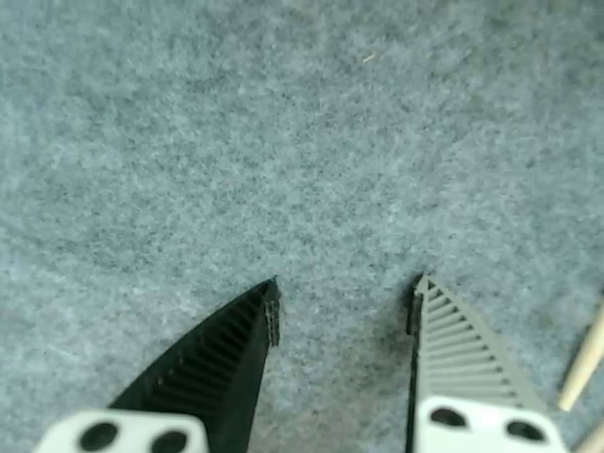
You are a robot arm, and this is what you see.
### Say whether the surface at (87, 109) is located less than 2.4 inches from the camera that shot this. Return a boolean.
false

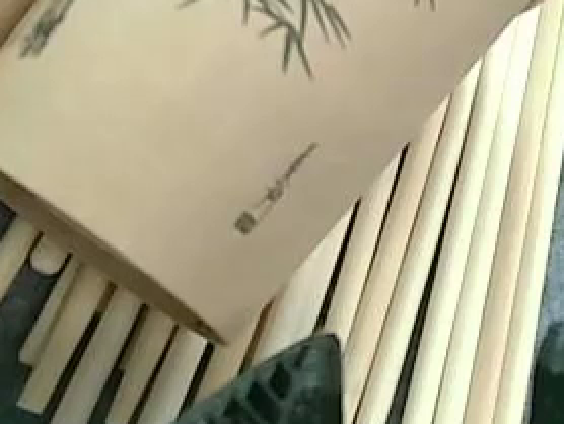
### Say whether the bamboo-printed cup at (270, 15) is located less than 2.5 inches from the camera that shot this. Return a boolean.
false

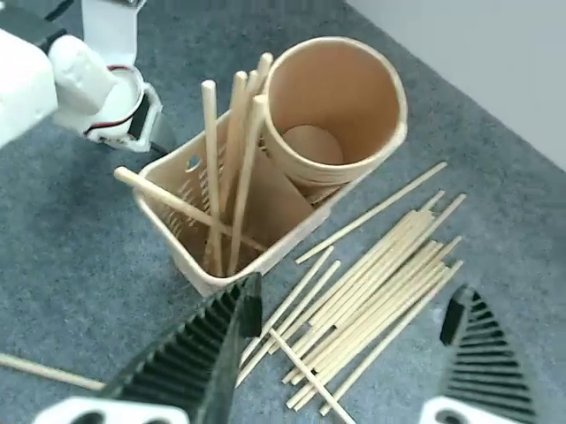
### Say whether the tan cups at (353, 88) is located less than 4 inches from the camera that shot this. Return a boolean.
false

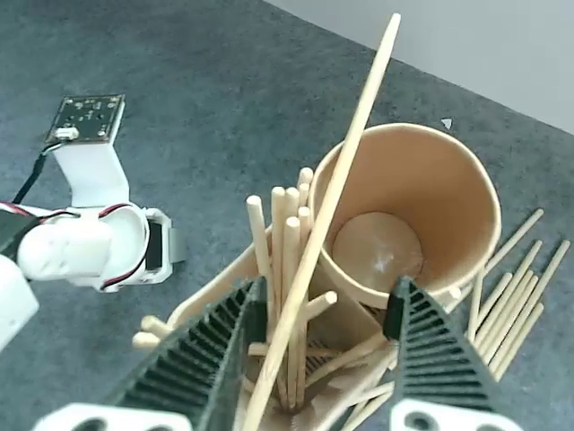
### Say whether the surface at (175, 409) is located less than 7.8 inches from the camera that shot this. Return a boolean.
true

